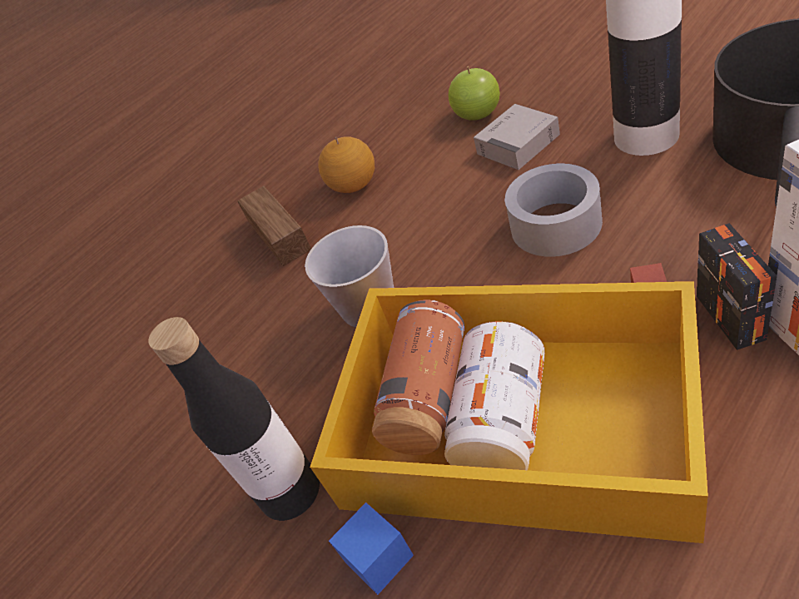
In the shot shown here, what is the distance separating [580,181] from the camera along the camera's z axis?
30.89 inches

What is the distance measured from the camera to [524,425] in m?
0.572

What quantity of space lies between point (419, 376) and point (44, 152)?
1.022m

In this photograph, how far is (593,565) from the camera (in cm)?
54.2

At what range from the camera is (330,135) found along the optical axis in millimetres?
1071

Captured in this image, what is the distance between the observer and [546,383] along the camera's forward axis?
0.662 meters

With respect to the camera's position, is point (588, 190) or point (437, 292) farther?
point (588, 190)

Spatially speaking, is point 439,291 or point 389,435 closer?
point 389,435

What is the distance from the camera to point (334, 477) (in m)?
0.585

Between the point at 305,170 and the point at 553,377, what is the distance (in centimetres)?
52.2

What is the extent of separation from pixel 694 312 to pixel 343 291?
1.084 ft

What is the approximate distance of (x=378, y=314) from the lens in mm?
702

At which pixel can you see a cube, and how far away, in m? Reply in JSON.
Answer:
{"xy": [371, 547], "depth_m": 0.554}

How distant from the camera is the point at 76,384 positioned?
2.755ft

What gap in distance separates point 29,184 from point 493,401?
1.008 metres

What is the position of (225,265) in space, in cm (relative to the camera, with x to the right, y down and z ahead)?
(-22.7, -4.4, 92.1)

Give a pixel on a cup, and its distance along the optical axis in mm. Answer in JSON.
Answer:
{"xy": [348, 264], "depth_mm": 797}

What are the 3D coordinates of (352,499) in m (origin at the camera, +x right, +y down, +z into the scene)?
(-0.041, 0.173, 0.611)

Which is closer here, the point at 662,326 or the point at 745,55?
the point at 662,326
